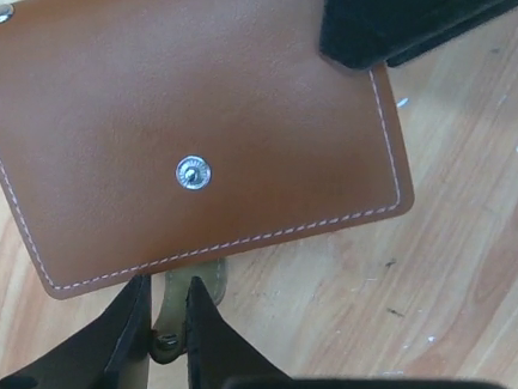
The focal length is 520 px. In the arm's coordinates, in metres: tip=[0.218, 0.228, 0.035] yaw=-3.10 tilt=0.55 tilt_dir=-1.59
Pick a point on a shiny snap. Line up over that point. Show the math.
Shiny snap: pixel (194, 169)
Spot straight below the gripper: (167, 260)
Offset right in the picture ≈ 0.008 m
Offset up in the picture ≈ 0.037 m
Picture right, in the arm's axes = (cos(yaw), sin(yaw)) = (cos(-3.10), sin(-3.10)) = (-0.999, -0.042)
Picture up, in the arm's axes = (-sin(yaw), cos(yaw)) = (0.042, -0.999)
Move = offset right × picture right + offset up × picture up = 0.008 × (-0.999, -0.042) + 0.037 × (0.042, -0.999) = (-0.006, -0.037) m
Target = tip + move = (0.218, 0.228) + (-0.006, -0.037) = (0.212, 0.191) m
Distance to move = √((-0.006)² + (-0.037)²) = 0.037 m
Lined up to begin with (within 0.02 m)? 0.037 ≥ 0.02, so no
